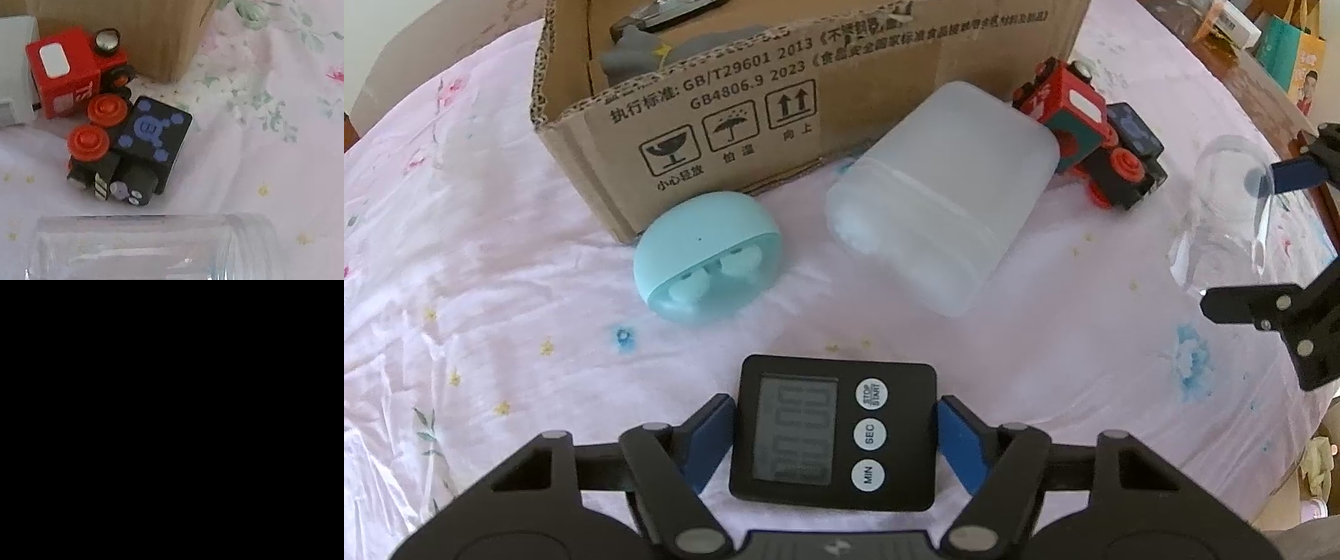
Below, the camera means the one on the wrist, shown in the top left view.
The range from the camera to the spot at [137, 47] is 20.8 cm.
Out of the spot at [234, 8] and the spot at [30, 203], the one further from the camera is the spot at [234, 8].
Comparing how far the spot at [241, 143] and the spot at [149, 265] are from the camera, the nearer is the spot at [149, 265].
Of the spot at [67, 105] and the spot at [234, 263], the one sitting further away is the spot at [67, 105].
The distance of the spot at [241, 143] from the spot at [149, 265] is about 11.4 cm.
